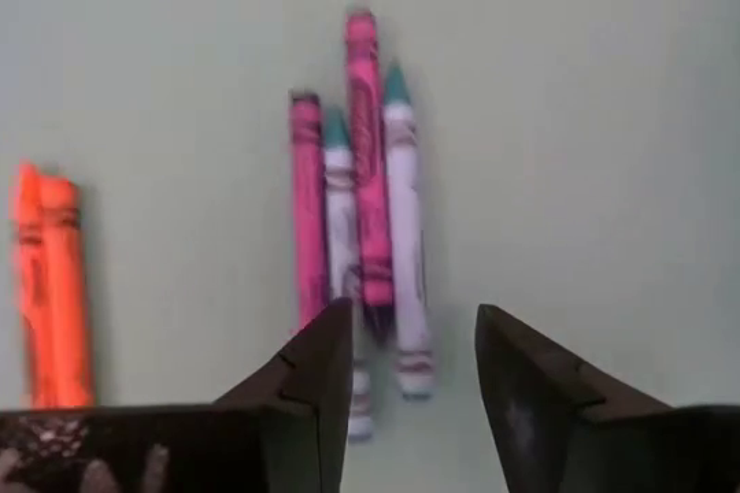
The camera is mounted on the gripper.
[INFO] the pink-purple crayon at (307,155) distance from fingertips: 5.3 centimetres
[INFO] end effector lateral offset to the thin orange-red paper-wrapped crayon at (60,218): 10.2 centimetres to the left
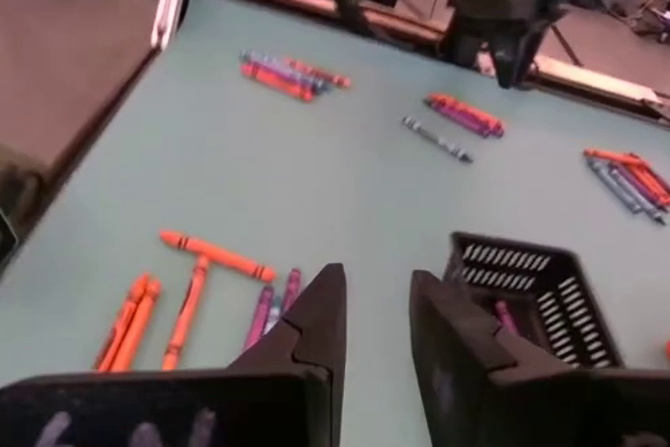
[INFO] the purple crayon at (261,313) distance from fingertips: 20.8 centimetres
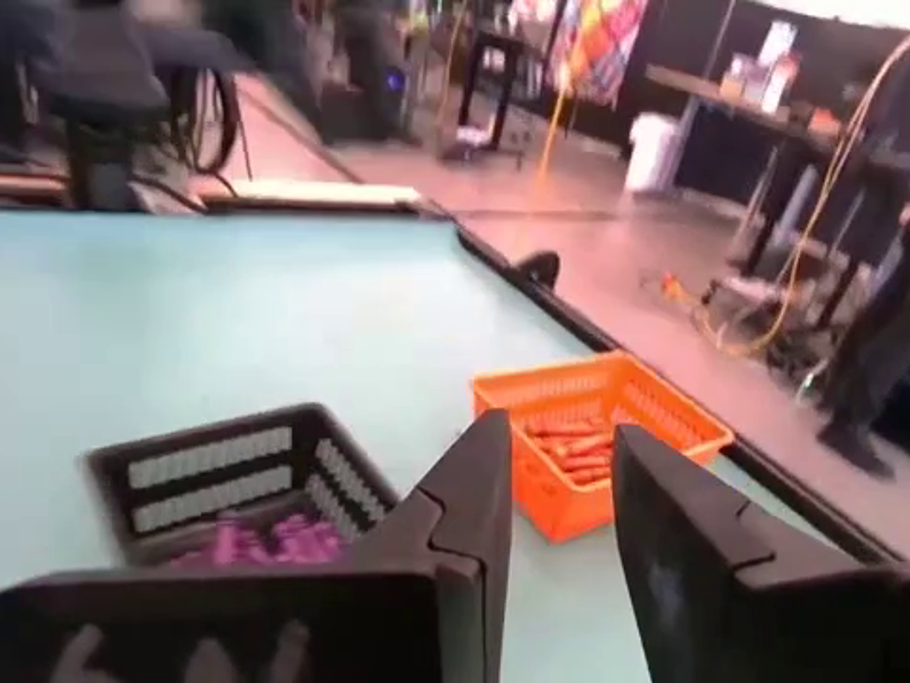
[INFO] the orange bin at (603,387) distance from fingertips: 37.8 centimetres
